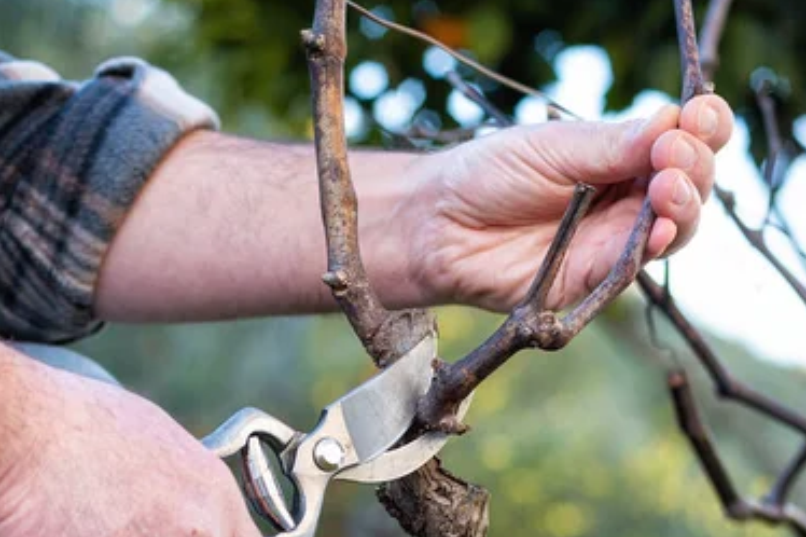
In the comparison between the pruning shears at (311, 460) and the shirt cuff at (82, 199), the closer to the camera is the pruning shears.
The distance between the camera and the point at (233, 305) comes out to 1105 millimetres.
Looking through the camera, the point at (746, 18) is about 1418 millimetres away.
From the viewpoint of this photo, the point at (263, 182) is 1094 millimetres away.
